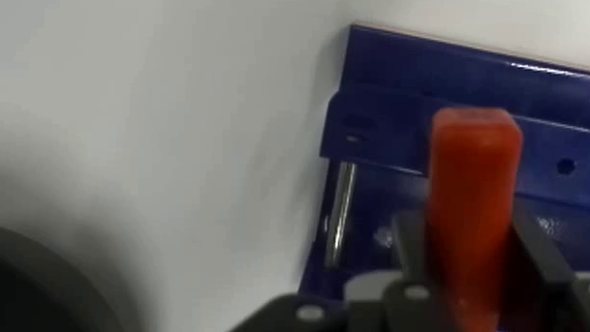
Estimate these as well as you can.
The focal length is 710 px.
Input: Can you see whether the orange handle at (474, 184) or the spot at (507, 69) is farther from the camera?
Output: the spot at (507, 69)
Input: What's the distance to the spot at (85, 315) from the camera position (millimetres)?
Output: 307 mm
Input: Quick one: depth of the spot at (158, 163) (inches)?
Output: 13.9 in
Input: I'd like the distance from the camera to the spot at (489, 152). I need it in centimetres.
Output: 13.8 cm
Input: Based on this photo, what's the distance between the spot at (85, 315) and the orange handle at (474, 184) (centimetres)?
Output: 21.6 cm
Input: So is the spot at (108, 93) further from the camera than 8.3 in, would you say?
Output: yes
